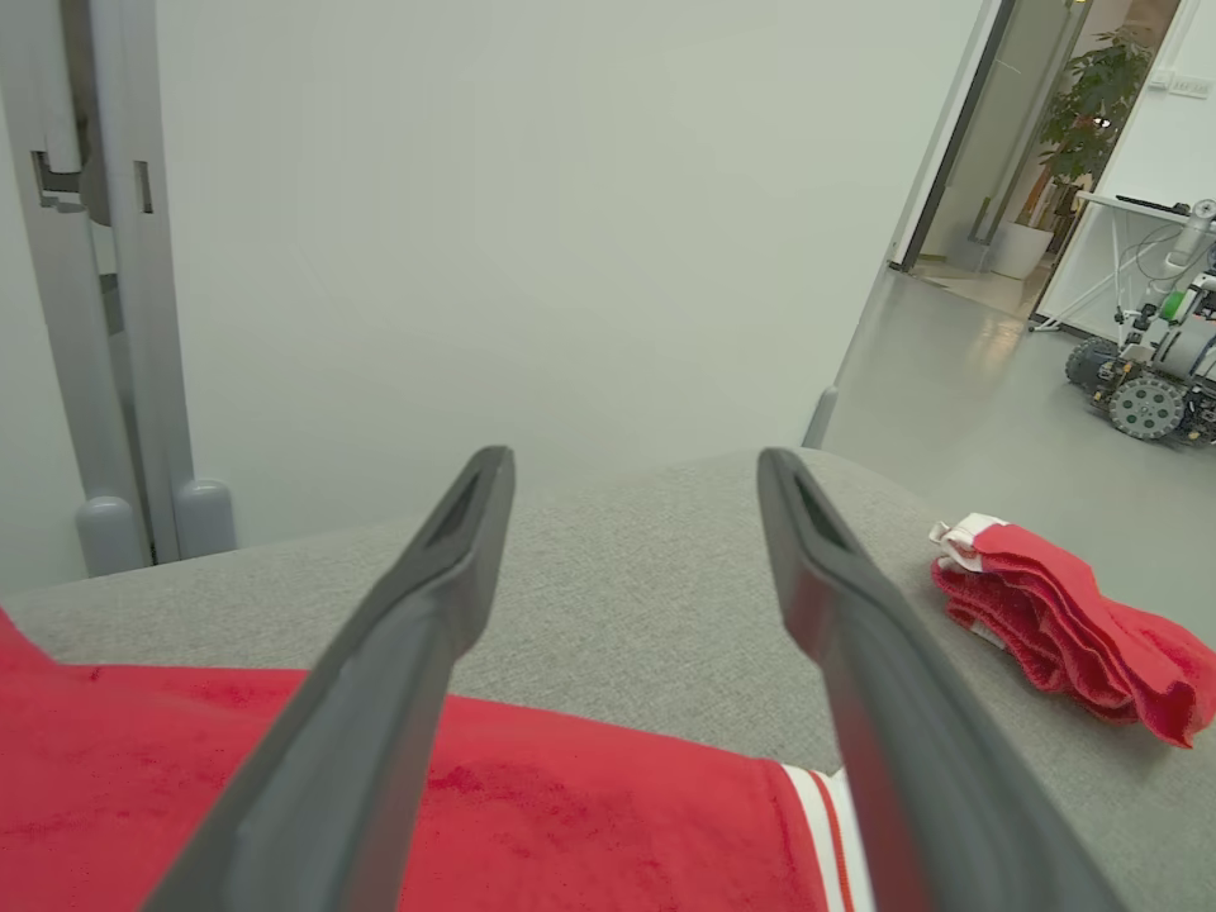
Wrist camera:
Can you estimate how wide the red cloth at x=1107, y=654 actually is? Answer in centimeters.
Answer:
5.8 centimeters
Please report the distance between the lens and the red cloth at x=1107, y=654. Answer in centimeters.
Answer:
29.3 centimeters
